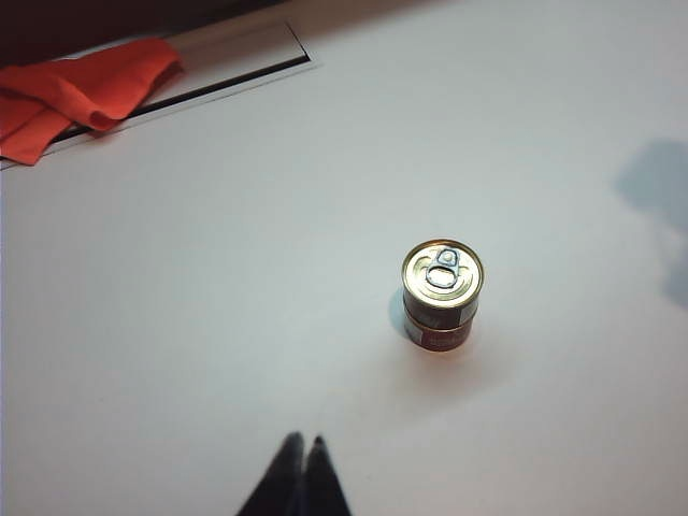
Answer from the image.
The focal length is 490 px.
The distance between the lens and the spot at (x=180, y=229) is 18 inches.
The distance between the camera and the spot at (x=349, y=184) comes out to 19 inches.
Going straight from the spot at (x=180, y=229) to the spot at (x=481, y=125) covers 12 inches.
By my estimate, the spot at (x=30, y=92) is 22 inches from the camera.
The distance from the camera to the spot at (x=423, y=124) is 20 inches.
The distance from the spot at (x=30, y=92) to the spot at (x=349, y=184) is 15 inches.
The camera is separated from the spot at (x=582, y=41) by 22 inches.
